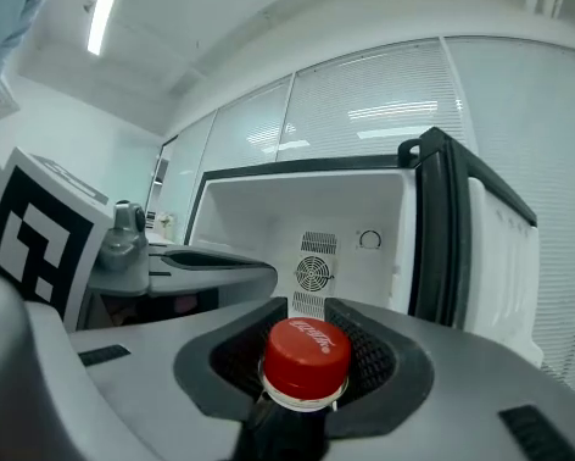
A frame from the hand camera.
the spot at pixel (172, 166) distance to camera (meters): 2.36
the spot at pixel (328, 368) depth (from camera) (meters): 0.07
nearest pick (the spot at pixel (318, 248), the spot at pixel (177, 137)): spot at pixel (318, 248)
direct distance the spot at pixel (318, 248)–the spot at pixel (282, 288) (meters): 0.15
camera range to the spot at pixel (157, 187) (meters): 3.06
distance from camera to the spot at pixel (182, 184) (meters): 2.05
